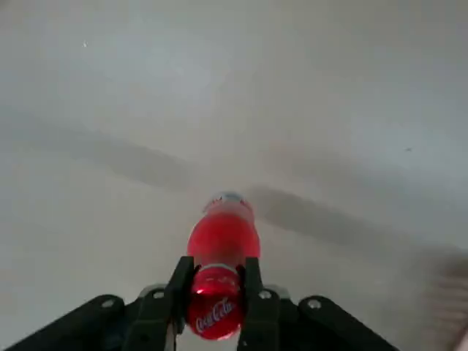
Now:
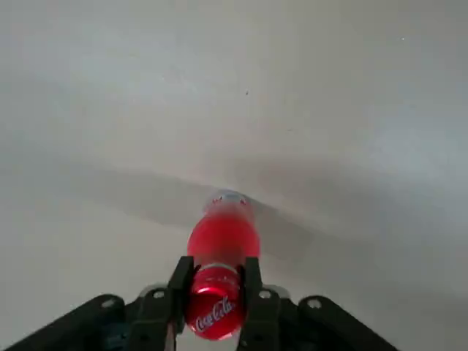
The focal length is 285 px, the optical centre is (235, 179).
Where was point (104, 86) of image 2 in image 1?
[119, 108]
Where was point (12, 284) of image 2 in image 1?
[53, 241]
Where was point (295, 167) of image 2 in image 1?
[247, 167]
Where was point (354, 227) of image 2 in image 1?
[288, 210]
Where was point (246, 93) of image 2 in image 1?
[214, 116]
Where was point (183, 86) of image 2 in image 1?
[172, 110]
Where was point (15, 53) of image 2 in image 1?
[61, 84]
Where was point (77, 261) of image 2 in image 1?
[98, 226]
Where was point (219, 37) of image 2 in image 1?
[196, 79]
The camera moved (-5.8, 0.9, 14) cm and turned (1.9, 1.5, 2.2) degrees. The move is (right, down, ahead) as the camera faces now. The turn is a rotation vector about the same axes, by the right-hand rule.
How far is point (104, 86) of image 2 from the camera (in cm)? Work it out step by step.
Match in image 1: (119, 108)
Lens distortion: small
Corrected for the turn = (119, 108) rotated by (-1.9, -1.5, -2.2) degrees = (109, 122)
Disparity in y = 122 - 86 = 36 px
Pixels from centre = 122 - 179 = -57 px
Depth = (focal length * move down - pixels from centre * move ahead) / disparity = (285 * 0.9 - (-57) * 14) / 36 = (256.5 - (-798)) / 36 = 1054.5 / 36 = 29.3 cm
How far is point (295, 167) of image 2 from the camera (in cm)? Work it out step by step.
Match in image 1: (247, 167)
Lens distortion: small
Corrected for the turn = (247, 167) rotated by (-1.9, -1.5, -2.2) degrees = (239, 176)
Disparity in x = 239 - 295 = -56 px
Pixels from centre = 239 - 235 = 4 px
Depth = (focal length * move right - pixels from centre * move ahead) / disparity = (285 * (-5.8) - 4 * 14) / (-56) = (-1653 - 56) / (-56) = -1709 / (-56) = 30.5 cm
